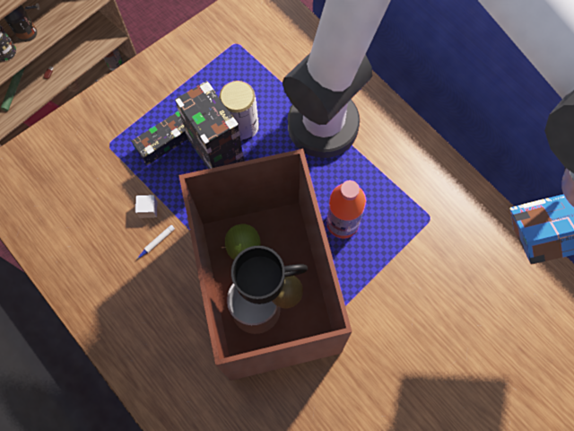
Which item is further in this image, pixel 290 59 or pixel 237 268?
pixel 290 59

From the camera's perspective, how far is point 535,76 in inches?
46.17

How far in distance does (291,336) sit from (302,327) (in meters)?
0.025

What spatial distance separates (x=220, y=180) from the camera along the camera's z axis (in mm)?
1040

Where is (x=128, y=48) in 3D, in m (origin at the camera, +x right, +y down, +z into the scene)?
(-0.571, -0.603, 2.317)

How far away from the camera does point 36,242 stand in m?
1.202

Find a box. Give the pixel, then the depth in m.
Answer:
(571, 227), 0.854 m

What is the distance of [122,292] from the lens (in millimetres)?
1168

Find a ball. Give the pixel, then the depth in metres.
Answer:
[290,293], 1.022 metres

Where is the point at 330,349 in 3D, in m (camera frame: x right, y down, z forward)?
(0.071, 0.220, 1.044)

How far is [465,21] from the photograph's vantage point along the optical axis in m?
1.235

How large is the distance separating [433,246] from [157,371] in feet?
1.804

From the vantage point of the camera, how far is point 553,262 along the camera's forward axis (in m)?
1.176

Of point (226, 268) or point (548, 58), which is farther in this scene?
point (226, 268)

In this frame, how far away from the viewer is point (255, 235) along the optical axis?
3.730 ft

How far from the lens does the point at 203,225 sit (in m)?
1.205

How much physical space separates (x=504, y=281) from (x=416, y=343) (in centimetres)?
20.4

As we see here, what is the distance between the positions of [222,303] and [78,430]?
320 mm

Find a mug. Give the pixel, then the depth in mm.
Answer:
(261,274), 1023 mm
